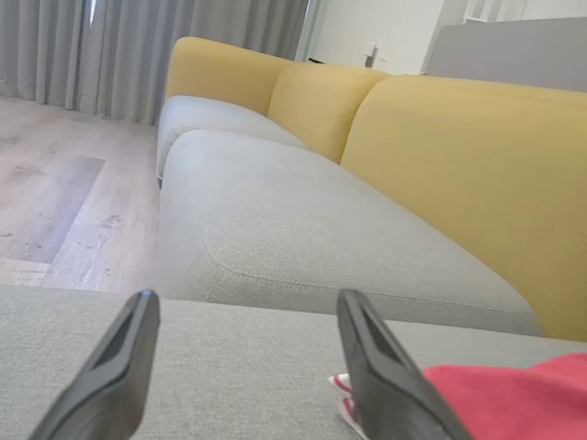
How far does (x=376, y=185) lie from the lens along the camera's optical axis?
55.47 inches

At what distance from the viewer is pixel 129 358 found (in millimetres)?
78

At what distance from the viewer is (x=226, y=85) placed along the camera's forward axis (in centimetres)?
269.1

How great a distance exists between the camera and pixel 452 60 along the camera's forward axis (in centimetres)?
174.1

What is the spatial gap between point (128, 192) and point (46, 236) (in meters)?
0.598

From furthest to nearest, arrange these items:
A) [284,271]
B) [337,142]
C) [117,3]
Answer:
[117,3] > [337,142] > [284,271]

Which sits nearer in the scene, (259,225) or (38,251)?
(259,225)

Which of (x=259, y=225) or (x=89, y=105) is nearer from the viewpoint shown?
(x=259, y=225)

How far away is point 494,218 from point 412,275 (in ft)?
1.141

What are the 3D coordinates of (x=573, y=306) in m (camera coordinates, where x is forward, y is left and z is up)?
(0.739, -0.436, -0.137)

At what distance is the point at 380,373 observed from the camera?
3.09 inches

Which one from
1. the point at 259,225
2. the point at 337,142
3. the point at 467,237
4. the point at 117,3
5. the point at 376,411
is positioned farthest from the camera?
the point at 117,3

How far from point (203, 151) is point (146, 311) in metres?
1.111

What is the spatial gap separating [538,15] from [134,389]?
204.2 centimetres

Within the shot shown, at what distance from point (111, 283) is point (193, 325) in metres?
0.836

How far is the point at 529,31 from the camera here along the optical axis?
141.6 cm

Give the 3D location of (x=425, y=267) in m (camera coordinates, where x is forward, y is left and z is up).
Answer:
(0.705, -0.197, -0.073)

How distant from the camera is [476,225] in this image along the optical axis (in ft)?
3.169

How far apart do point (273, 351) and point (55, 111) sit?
3.263 meters

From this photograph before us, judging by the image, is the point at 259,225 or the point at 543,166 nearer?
the point at 259,225

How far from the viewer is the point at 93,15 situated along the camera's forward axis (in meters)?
3.142

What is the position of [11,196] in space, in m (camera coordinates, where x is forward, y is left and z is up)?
(1.446, 0.948, 0.083)

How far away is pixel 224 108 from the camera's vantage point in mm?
2201
